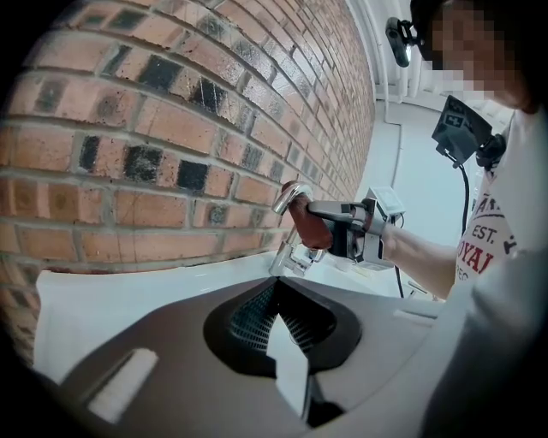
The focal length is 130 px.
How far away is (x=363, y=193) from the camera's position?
1.328 metres

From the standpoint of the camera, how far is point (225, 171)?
0.688ft

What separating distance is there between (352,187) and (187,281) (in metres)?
1.287

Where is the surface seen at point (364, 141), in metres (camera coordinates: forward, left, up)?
(0.954, -0.829, 0.704)

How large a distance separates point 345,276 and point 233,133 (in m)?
0.715

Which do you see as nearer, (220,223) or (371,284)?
(220,223)

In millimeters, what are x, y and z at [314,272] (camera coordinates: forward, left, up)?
(481, -160, -221)

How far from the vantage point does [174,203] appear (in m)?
0.165

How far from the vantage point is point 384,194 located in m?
0.201

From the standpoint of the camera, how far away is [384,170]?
47.37 inches

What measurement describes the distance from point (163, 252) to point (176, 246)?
2.5cm

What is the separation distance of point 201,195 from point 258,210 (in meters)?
0.138

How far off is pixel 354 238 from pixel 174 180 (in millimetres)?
326

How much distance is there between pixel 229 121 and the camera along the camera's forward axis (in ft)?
0.582

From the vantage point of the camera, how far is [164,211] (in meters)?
0.158

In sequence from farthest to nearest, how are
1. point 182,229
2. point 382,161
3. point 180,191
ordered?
point 382,161, point 182,229, point 180,191

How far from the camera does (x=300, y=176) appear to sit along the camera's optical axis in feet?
1.254

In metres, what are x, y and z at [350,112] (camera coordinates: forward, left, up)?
(0.519, -0.406, 0.563)

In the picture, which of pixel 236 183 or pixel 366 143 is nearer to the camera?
pixel 236 183

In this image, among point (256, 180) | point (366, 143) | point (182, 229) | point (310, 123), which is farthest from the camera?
point (366, 143)

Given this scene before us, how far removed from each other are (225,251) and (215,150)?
0.677ft

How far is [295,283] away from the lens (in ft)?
0.307

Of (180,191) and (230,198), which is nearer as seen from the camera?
(180,191)
